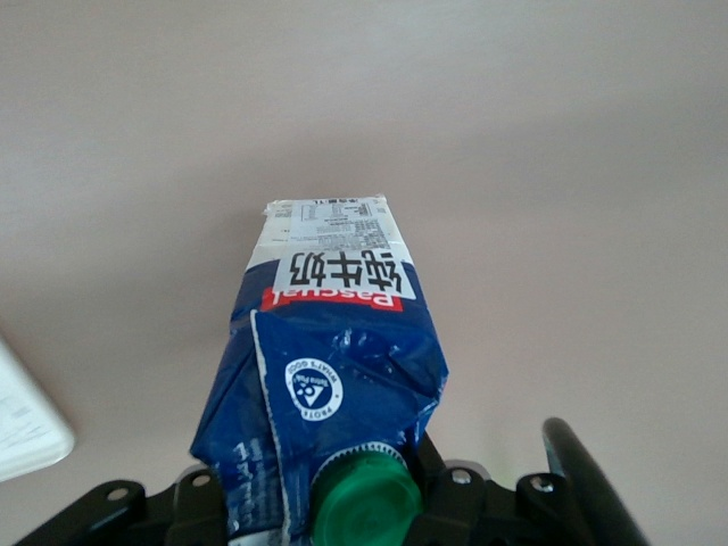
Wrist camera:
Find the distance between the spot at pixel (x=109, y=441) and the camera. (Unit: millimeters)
551 millimeters
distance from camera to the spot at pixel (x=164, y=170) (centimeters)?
42.8 centimeters
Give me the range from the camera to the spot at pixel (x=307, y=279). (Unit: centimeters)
16.4 centimeters
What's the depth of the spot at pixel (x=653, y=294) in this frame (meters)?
0.500 meters
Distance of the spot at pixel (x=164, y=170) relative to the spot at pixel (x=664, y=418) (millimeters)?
672 millimeters
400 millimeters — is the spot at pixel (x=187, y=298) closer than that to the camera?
No
